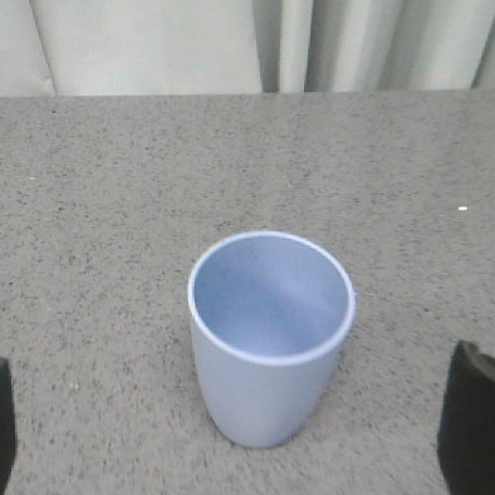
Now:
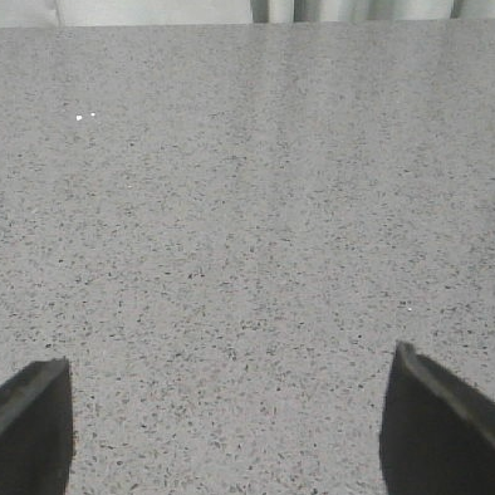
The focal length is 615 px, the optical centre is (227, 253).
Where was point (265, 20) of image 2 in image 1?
[275, 89]
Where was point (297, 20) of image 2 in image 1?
[308, 90]
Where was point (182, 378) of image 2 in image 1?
out of view
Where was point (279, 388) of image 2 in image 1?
out of view
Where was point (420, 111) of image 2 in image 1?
[439, 220]
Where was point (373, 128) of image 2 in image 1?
[389, 245]
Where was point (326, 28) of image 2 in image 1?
[339, 100]
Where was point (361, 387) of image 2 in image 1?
out of view
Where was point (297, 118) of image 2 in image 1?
[307, 229]
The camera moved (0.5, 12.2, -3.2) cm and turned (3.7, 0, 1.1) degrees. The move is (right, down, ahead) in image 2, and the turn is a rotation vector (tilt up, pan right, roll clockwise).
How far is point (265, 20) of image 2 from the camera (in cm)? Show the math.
Match in image 1: (275, 89)
Lens distortion: small
With the camera's turn undone = (275, 89) rotated by (-3.7, 0, -1.1) degrees = (272, 130)
Parallax in y = 130 - 20 = 110 px
Pixels from centre = 130 - 253 = -123 px
Depth = (focal length · move down - pixels from centre · move ahead) / parallax = (615 · 12.2 - (-123) · (-3.2)) / 110 = (7503 - 393.6) / 110 = 7109.4 / 110 = 64.6 cm
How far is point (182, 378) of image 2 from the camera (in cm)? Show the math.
Match in image 1: out of view, so can't triangulate
Estimated depth ≈ 31.1 cm
